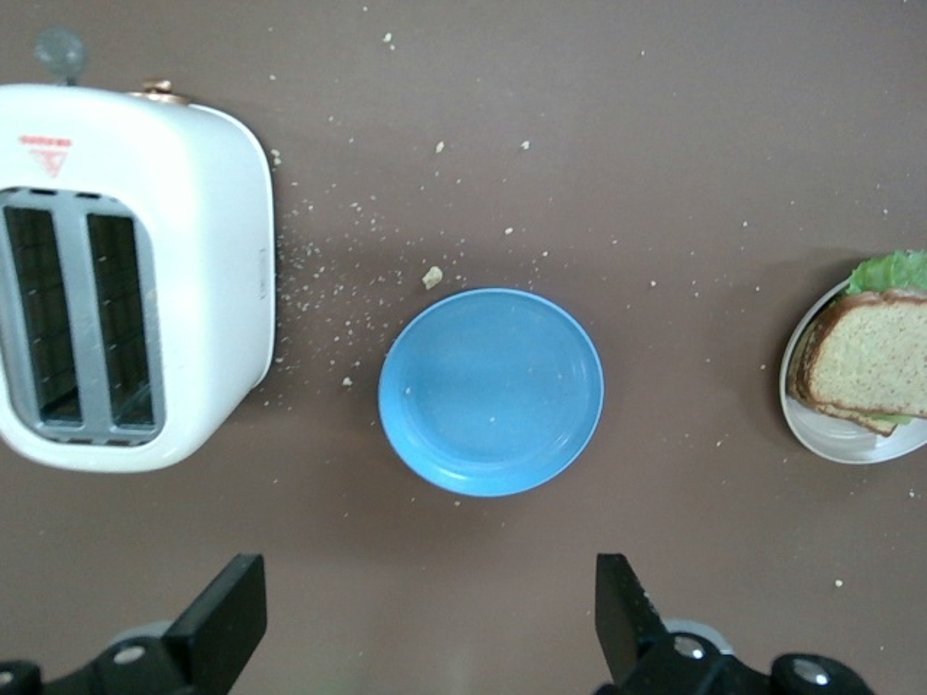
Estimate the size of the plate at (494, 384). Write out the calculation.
True size ≈ 19.7 cm
Edges: (413, 470), (568, 315)
Size in pixels = sqrt((568 - 413)^2 + (470 - 315)^2) = 219 px
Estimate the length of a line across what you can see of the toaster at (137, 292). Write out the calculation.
True size ≈ 21.9 cm
Edges: (137, 93), (137, 471)
Size in pixels = 471 - 93 = 378 px
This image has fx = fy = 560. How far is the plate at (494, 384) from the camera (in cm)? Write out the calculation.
Distance from the camera = focal length * true size / size in pixels = 560 * 19.7 / 219 = 50.4 cm
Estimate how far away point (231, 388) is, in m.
0.384
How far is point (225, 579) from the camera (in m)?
0.133
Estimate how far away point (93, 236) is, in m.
0.303
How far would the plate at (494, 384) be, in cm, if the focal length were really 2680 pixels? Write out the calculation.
Distance from the camera = focal length * true size / size in pixels = 2680 * 19.7 / 219 = 241.1 cm
